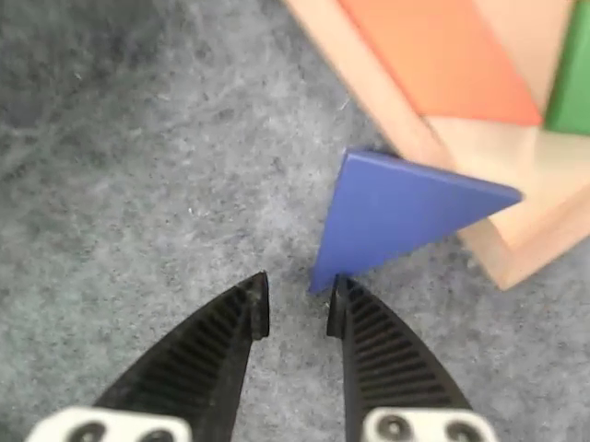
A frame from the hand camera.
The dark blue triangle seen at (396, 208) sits 0.128 m from the camera.
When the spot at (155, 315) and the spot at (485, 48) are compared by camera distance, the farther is the spot at (155, 315).
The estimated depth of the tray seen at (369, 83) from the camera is 0.116 m.
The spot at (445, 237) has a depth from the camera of 0.134 m.
